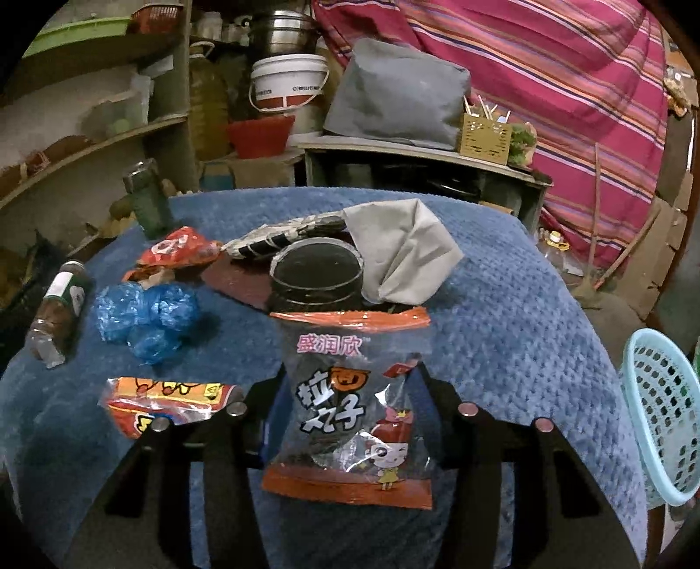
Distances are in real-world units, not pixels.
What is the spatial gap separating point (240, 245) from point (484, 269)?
25.3 cm

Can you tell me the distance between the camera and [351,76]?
700 mm

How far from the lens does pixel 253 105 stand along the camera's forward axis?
31.89 inches

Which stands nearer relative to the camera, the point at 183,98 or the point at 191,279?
the point at 191,279

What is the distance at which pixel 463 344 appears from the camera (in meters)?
0.197

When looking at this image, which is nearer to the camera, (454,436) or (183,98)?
(454,436)

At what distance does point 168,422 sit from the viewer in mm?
60

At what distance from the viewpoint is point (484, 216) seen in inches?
15.25

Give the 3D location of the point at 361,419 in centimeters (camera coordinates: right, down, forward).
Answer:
(0.4, 5.2, 9.7)

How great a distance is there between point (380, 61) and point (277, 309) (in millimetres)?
868

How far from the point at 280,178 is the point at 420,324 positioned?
2.253ft

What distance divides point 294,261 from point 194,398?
0.331ft

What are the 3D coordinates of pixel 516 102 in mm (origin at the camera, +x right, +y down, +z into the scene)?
(676, -756, 749)

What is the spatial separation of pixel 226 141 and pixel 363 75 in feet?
1.838

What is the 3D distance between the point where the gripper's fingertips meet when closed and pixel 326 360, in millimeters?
33

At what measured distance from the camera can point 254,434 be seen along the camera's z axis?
2.56 inches

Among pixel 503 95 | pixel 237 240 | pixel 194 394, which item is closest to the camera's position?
pixel 194 394

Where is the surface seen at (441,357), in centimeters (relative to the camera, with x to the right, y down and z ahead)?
(6.7, 5.2, 18.8)

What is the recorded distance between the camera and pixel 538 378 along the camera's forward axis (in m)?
0.163

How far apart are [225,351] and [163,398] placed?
0.074 m

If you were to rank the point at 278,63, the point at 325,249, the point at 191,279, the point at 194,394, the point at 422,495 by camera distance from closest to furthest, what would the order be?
the point at 422,495 < the point at 194,394 < the point at 325,249 < the point at 191,279 < the point at 278,63

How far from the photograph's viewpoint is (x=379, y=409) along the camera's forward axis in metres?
0.098

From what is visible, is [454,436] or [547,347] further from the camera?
[547,347]

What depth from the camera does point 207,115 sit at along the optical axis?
0.711 meters

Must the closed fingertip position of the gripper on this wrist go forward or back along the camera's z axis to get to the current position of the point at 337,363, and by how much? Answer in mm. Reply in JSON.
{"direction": "back", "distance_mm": 30}

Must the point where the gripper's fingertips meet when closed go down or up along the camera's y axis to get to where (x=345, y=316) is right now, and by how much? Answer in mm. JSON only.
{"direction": "up", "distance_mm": 25}

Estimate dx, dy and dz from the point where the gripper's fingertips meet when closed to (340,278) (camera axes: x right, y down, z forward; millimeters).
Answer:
(-7, -42, 21)
